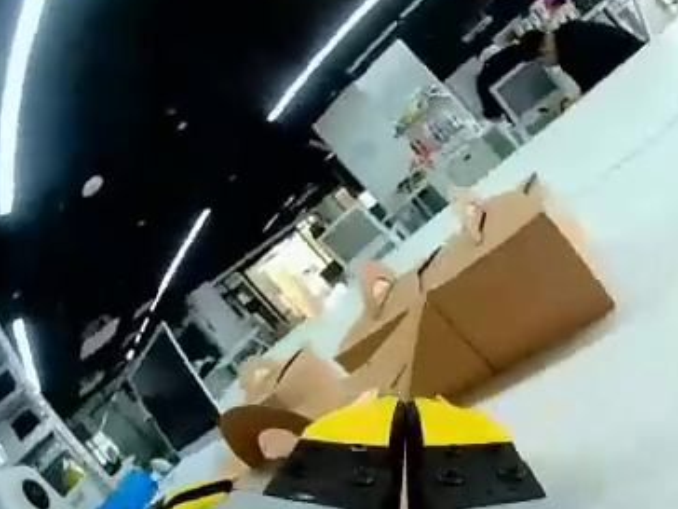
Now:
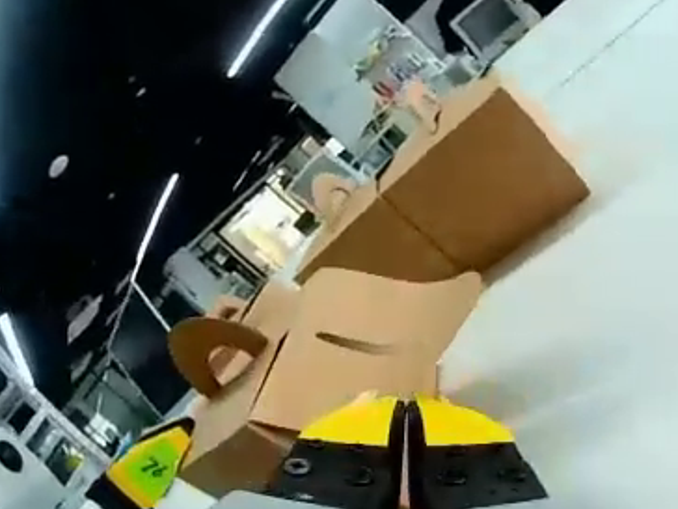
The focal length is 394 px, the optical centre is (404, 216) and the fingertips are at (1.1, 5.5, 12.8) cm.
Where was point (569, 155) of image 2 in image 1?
[597, 268]
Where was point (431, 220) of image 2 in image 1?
[466, 319]
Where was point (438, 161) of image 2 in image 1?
[480, 269]
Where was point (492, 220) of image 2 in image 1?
[523, 324]
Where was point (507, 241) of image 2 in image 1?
[535, 344]
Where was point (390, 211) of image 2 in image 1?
[432, 311]
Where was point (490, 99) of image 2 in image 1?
[532, 222]
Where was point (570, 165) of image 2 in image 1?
[598, 279]
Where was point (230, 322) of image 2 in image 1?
[279, 406]
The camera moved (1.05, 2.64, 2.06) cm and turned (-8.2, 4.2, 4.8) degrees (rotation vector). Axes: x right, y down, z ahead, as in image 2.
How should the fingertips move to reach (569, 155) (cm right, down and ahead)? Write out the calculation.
Match in image 1: (597, 268)
Lens distortion: too large to triangulate
Estimated depth ~ 21.2 cm
Right of the camera ~ 9.5 cm
Down from the camera ~ -3.5 cm
Offset = (right, down, depth) - fingertips = (9.5, -3.5, 21.2) - (1.1, 5.5, 12.8) = (8.4, -9.0, 8.4) cm
Is that point where the fingertips would close? no
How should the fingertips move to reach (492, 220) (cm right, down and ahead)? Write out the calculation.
Match in image 1: (523, 324)
Lens distortion: too large to triangulate
Estimated depth ~ 22.9 cm
Right of the camera = (x - centre x) * depth / focal length = (492 - 404) * 22.9 / 394 = 5.1 cm
Down from the camera = (y - centre y) * depth / focal length = (220 - 216) * 22.9 / 394 = 0.2 cm
Offset = (right, down, depth) - fingertips = (5.1, 0.2, 22.9) - (1.1, 5.5, 12.8) = (4.0, -5.3, 10.1) cm
Is that point where the fingertips would close? no
